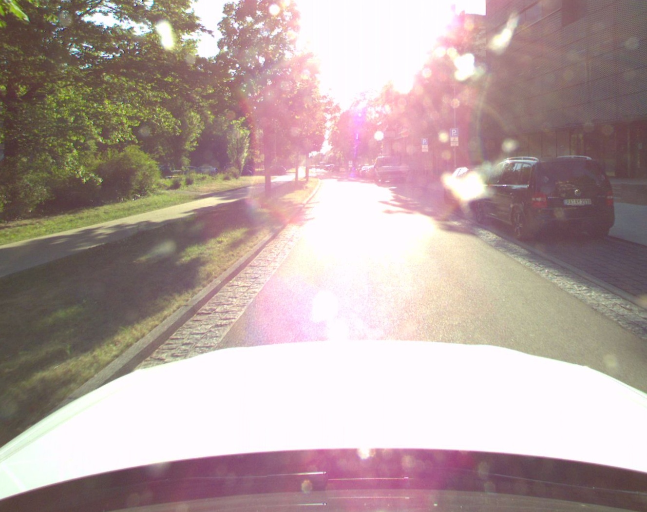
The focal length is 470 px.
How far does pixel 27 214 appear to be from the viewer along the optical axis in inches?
502

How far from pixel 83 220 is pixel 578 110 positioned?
23.1 m

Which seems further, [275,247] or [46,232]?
[46,232]

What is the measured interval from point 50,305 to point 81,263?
7.85ft

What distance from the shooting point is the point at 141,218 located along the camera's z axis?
588 inches

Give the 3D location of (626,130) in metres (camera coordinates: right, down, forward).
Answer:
(14.15, -5.67, 20.53)

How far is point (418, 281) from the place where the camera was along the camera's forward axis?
6747 millimetres

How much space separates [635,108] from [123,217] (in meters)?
20.9

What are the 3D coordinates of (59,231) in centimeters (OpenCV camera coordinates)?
(-656, -67, 1234)

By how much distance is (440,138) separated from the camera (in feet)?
124

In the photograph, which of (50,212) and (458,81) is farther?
(458,81)

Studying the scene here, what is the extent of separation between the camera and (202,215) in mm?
15531

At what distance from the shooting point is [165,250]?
30.9ft

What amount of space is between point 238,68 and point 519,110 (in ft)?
68.0

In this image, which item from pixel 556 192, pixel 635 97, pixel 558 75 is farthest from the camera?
pixel 558 75

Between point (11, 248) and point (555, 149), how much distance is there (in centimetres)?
2692

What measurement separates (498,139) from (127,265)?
31.1 m

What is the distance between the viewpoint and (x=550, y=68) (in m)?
24.9

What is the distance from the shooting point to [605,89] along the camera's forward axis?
2083 cm

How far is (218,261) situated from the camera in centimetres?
848

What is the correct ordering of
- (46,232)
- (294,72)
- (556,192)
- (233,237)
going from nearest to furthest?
1. (556,192)
2. (233,237)
3. (46,232)
4. (294,72)

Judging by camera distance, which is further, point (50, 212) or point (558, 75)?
point (558, 75)

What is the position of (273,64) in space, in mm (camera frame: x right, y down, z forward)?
(-2108, -7935, 18961)
